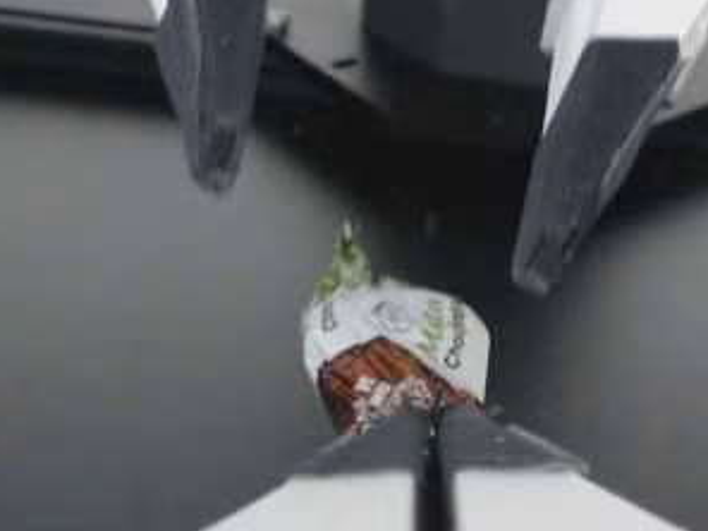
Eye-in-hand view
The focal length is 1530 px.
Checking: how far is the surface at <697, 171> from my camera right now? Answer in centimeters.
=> ~60.5 cm.
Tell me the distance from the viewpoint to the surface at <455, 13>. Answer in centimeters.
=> ~59.1 cm.
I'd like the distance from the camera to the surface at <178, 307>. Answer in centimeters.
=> ~51.6 cm.
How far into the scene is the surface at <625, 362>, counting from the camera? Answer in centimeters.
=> ~50.2 cm.
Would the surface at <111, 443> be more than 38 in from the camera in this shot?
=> Nope.
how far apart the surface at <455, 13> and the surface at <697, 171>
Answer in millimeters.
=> ~115 mm.
